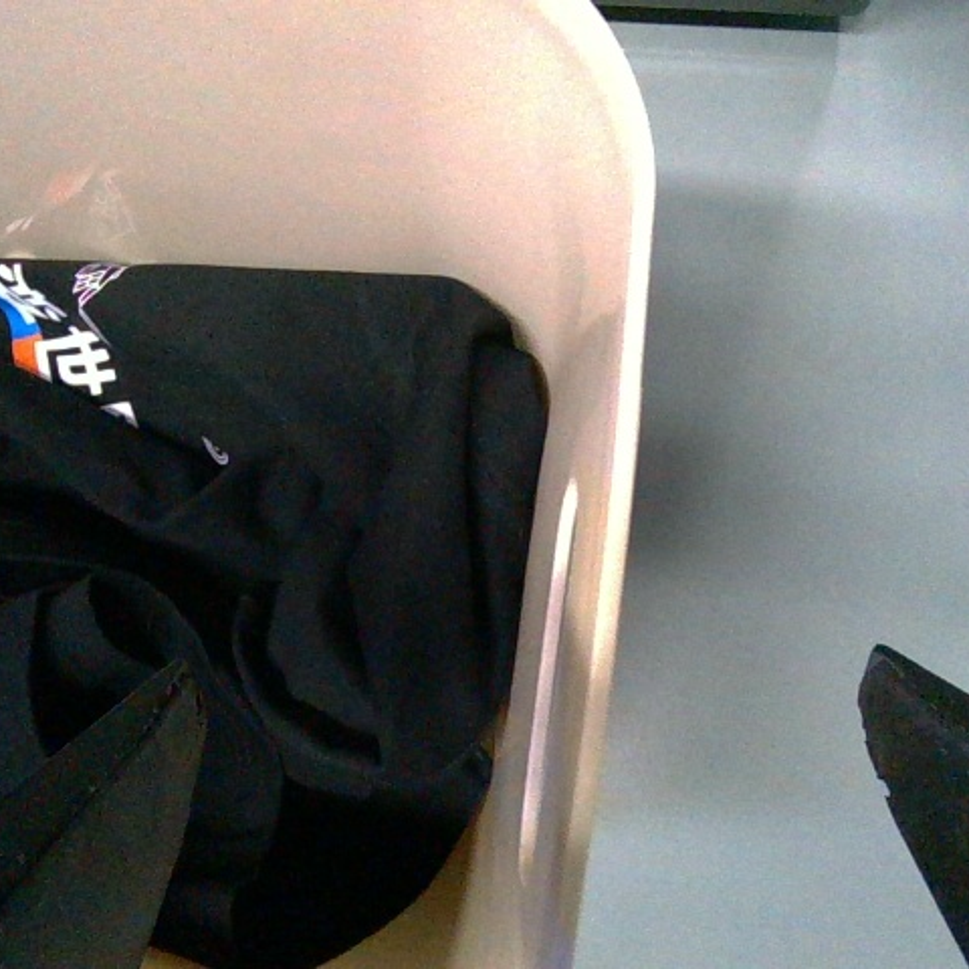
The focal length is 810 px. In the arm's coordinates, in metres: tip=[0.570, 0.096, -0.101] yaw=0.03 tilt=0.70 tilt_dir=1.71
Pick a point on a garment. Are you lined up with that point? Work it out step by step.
Garment: at (105, 608)
Going straight down, the gripper lands at: (514, 651)
Gap right in the image ~ -0.138 m
Gap up in the image ~ 0.012 m
Image right, in the arm's axes = (cos(yaw), sin(yaw)) = (cos(0.03), sin(0.03)) = (1.000, 0.030)
Image up, in the arm's axes = (-sin(yaw), cos(yaw)) = (-0.030, 1.000)
Move = gap right * image right + gap up * image up = -0.138 * (1.000, 0.030) + 0.012 * (-0.030, 1.000) = (-0.138, 0.008) m
New position = tip + move = (0.570, 0.096) + (-0.138, 0.008) = (0.432, 0.104) m
Length of the move = sqrt((-0.138)**2 + 0.008**2) = 0.138 m
Lined up (within 0.02 m)? 0.138 >= 0.02, so no
